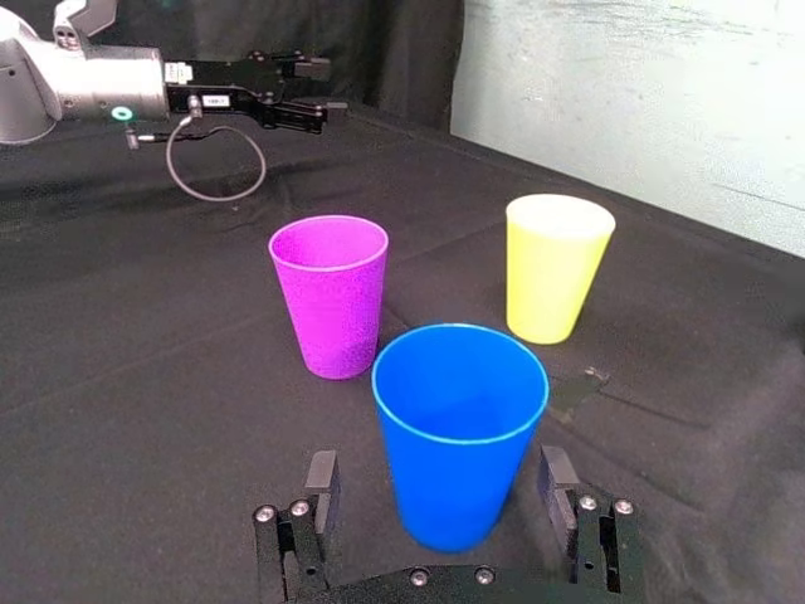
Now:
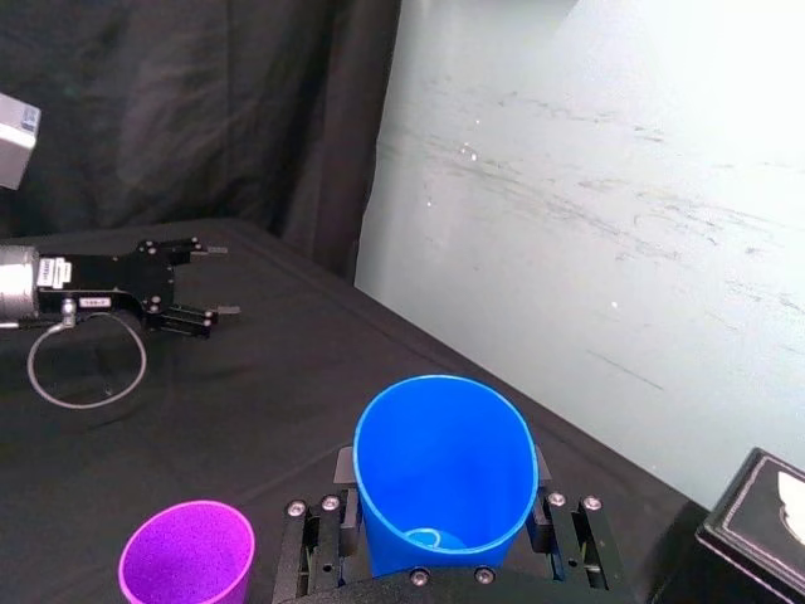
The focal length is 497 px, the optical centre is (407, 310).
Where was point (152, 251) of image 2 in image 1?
[261, 58]
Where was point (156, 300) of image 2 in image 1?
[270, 94]
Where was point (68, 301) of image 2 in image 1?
[193, 97]
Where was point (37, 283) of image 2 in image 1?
[165, 80]
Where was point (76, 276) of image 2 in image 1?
[197, 78]
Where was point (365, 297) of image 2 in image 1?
[464, 141]
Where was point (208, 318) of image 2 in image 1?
[318, 111]
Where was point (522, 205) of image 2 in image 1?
[632, 30]
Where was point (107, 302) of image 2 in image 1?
[226, 101]
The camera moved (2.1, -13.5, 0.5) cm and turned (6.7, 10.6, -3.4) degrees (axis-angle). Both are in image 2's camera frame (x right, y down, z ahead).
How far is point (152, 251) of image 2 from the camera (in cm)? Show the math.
Match in image 1: (261, 58)
Lens distortion: small
Corrected for the turn = (261, 58) rotated by (-6.7, -10.6, 3.4) degrees = (180, 102)
Shift in y = 102 - 251 = -149 px
Pixels from centre = 102 - 310 = -208 px
Depth = (focal length * move down - pixels from centre * move ahead) / shift = (497 * (-13.5) - (-208) * 0.5) / (-149) = (-6709.5 - (-104)) / (-149) = -6605.5 / (-149) = 44.3 cm
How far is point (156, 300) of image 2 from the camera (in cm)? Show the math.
Match in image 1: (270, 94)
Lens distortion: small
Corrected for the turn = (270, 94) rotated by (-6.7, -10.6, 3.4) degrees = (185, 138)
Shift in y = 138 - 300 = -162 px
Pixels from centre = 138 - 310 = -172 px
Depth = (focal length * move down - pixels from centre * move ahead) / shift = (497 * (-13.5) - (-172) * 0.5) / (-162) = (-6709.5 - (-86)) / (-162) = -6623.5 / (-162) = 40.9 cm
